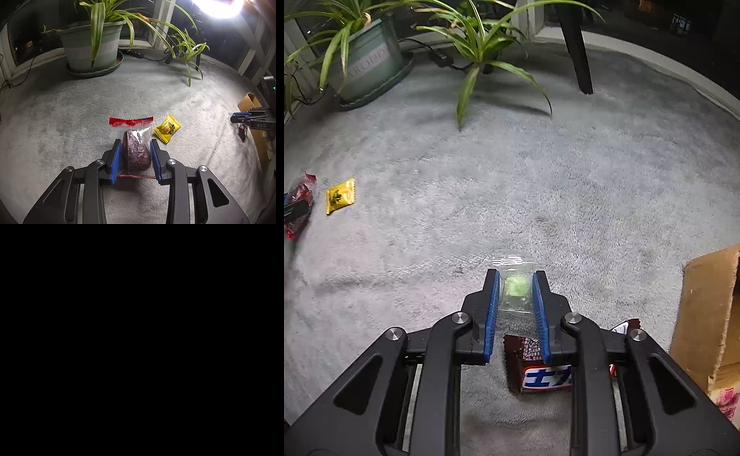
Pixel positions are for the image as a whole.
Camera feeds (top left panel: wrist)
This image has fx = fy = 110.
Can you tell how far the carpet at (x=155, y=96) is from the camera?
7.8 inches
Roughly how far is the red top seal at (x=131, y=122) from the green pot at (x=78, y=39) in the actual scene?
6.7 inches
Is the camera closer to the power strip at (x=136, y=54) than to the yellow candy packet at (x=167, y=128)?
no
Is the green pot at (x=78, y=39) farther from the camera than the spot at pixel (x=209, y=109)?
no
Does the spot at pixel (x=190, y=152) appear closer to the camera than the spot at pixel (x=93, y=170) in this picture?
no
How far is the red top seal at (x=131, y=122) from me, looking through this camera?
5.1 inches
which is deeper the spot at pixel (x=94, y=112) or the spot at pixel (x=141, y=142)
the spot at pixel (x=94, y=112)
